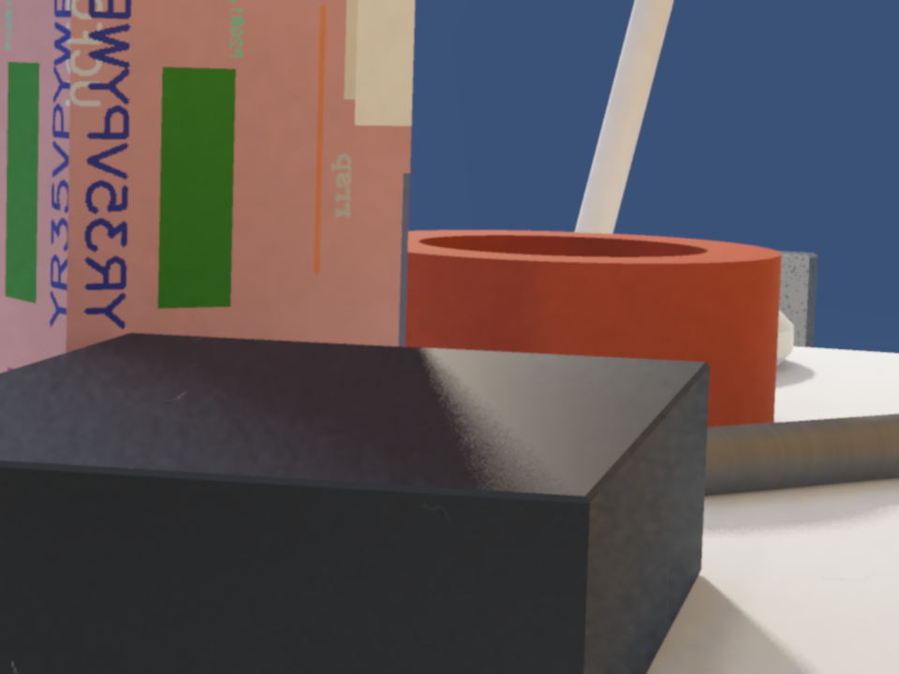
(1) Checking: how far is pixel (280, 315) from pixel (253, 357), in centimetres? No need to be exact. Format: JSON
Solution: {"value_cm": 6}
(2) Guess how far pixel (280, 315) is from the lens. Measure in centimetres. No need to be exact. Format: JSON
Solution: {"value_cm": 54}
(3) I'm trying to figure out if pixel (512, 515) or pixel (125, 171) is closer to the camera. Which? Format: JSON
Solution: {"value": "pixel (512, 515)"}
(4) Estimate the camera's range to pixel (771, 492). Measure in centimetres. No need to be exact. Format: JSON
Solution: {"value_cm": 60}
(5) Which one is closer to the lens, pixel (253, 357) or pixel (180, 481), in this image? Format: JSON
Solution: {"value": "pixel (180, 481)"}
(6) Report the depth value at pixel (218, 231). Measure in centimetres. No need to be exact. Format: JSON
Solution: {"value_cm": 53}
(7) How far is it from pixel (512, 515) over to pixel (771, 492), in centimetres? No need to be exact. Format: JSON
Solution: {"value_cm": 27}
